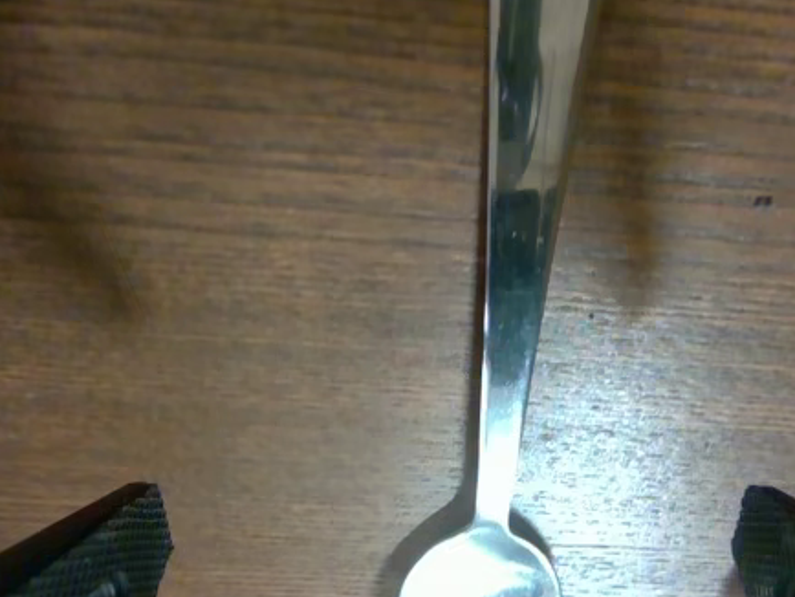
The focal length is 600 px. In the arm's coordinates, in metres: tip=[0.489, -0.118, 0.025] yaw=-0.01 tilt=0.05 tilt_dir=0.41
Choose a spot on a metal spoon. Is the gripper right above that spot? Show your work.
Metal spoon: at (480, 583)
Spot straight below the gripper: (438, 404)
Gap right in the image ~ 0.009 m
Gap up in the image ~ -0.047 m
Image right, in the arm's axes = (cos(yaw), sin(yaw)) = (cos(-0.01), sin(-0.01)) = (1.000, -0.010)
Image up, in the arm's axes = (-sin(yaw), cos(yaw)) = (0.010, 1.000)
Move = gap right * image right + gap up * image up = 0.009 * (1.000, -0.010) + (-0.047) * (0.010, 1.000) = (0.009, -0.047) m
Goal = tip + move = (0.489, -0.118) + (0.009, -0.047) = (0.498, -0.165) m
Distance to move = sqrt(0.009**2 + (-0.047)**2) = 0.048 m
Lined up (within 0.02 m)? 0.048 >= 0.02, so no
